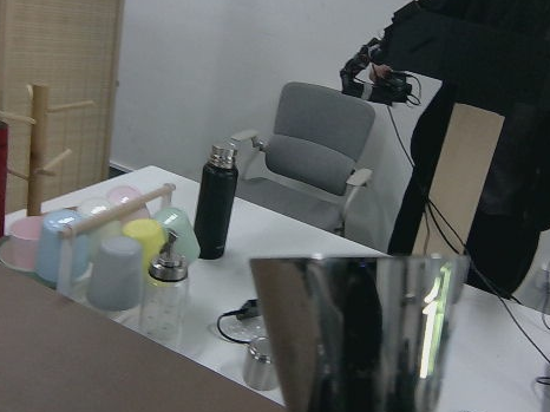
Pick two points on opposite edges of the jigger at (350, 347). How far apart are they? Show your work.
Real size ~ 5.6 cm
Edge pixels: (271, 348), (445, 346)
Size in pixels = sqrt((445 - 271)**2 + (348 - 346)**2) = 174 px
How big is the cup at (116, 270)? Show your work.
Real size ~ 10.0 cm
Edge pixels: (111, 311), (121, 236)
Size in pixels = sqrt((121 - 111)**2 + (311 - 236)**2) = 76 px
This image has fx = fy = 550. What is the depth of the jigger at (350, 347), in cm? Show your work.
Distance from the camera = focal length * real size / size in pixels = 550 * 5.6 / 174 = 17.7 cm
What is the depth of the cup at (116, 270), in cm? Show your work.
Distance from the camera = focal length * real size / size in pixels = 550 * 10.0 / 76 = 72.4 cm
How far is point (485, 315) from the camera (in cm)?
110.4
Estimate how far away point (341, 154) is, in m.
2.374
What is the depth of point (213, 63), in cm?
268.8
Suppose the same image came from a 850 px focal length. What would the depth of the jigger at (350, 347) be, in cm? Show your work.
Distance from the camera = focal length * real size / size in pixels = 850 * 5.6 / 174 = 27.4 cm
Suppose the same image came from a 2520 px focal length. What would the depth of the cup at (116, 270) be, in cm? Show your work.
Distance from the camera = focal length * real size / size in pixels = 2520 * 10.0 / 76 = 331.6 cm
